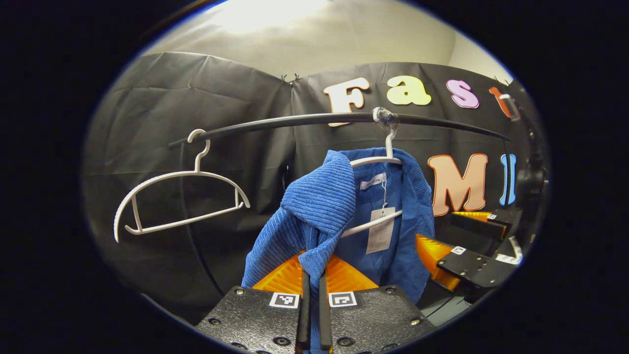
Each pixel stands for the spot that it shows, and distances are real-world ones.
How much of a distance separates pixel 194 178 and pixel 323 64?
1130 mm

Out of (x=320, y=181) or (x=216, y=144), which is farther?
(x=216, y=144)

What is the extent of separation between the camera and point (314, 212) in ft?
0.347

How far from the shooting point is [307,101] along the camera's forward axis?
0.845 metres

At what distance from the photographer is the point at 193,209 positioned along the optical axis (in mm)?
417

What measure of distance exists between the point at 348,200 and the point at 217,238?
23.47 inches

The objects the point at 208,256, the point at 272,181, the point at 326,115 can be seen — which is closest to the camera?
the point at 326,115

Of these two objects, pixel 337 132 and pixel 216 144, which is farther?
pixel 337 132

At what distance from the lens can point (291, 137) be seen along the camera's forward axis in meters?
0.848

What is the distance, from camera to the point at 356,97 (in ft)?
2.279

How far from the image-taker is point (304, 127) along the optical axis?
0.845m

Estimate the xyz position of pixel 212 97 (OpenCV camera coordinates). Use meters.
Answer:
(-0.451, -0.409, 0.486)

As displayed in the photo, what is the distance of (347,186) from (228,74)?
86.7 centimetres

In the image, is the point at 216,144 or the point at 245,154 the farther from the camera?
the point at 245,154

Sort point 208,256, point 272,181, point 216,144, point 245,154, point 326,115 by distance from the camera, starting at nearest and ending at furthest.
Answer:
1. point 326,115
2. point 208,256
3. point 216,144
4. point 245,154
5. point 272,181

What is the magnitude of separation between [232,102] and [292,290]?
79.6 cm

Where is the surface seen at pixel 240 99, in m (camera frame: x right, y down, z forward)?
(-0.368, -0.448, 0.612)

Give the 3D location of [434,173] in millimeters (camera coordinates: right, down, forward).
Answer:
(478, -31, 499)

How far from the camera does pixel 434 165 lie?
49.4 cm

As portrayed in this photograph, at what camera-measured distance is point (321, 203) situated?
108mm

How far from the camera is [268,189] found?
73.3 cm

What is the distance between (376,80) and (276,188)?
836mm

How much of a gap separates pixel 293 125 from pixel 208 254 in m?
0.600
